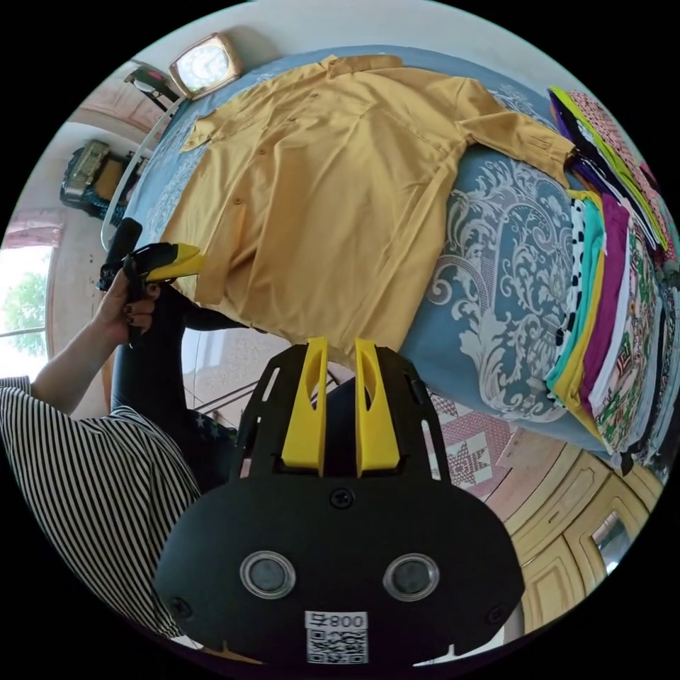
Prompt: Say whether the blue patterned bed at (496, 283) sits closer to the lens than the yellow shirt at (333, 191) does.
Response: yes

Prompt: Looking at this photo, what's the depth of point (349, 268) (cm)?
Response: 24.4

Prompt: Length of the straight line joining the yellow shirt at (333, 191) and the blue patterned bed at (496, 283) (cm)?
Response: 26.0

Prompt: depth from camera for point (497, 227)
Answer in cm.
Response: 19.4

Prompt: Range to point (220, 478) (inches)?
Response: 10.0

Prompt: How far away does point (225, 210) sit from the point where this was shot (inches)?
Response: 11.4

